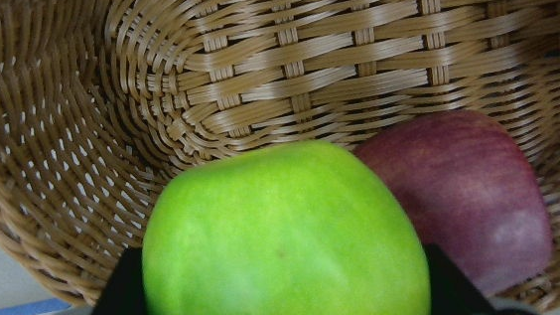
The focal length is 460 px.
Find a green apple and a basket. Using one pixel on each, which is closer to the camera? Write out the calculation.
Green apple: at (285, 236), depth ≈ 12.1 cm
Basket: at (155, 17), depth ≈ 20.1 cm
Comparison: 12.1 < 20.1
Answer: green apple
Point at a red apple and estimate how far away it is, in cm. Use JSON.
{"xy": [455, 169], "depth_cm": 16.9}
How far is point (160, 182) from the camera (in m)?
0.234
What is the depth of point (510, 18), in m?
0.206
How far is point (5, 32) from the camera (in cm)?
14.9
